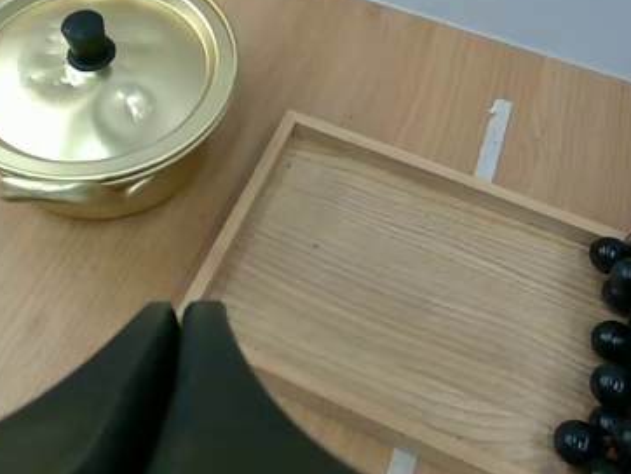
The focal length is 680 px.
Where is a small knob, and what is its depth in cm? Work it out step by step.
Location: (89, 40)
Opposite edges: (81, 11), (95, 71)
Size in the image = sqrt((95 - 81)^2 + (71 - 11)^2) = 62 px
Real size: about 3.3 cm
Distance from the camera = focal length * real size / size in the image = 680 * 3.3 / 62 = 36.2 cm
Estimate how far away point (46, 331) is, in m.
0.368
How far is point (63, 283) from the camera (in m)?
0.385
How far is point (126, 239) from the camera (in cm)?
40.3
